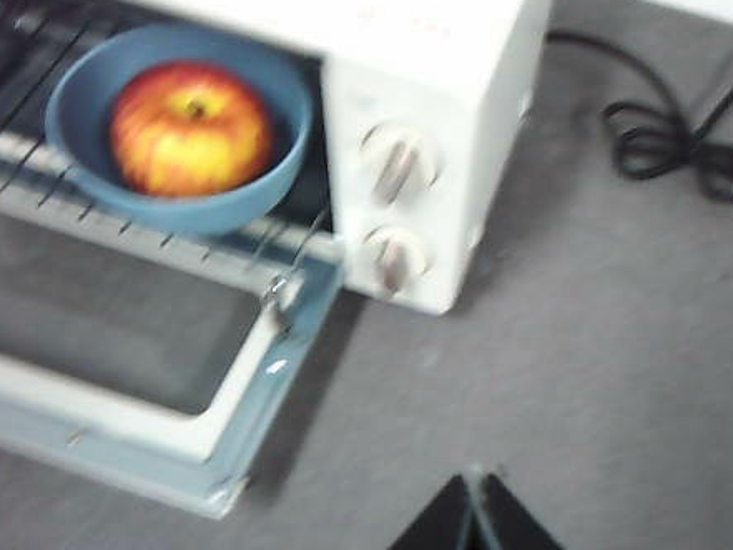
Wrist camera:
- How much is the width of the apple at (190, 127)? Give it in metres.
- Looks like 0.08 metres.
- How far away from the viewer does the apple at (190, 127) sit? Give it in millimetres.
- About 357 millimetres from the camera.
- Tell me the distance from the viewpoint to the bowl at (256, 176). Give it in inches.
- Roughly 15 inches from the viewpoint.
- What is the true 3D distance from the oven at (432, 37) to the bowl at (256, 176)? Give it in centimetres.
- It comes to 12 centimetres.
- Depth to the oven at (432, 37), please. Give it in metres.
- The camera is 0.31 metres from the oven at (432, 37).
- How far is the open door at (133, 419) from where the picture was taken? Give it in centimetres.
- Somewhere near 40 centimetres.
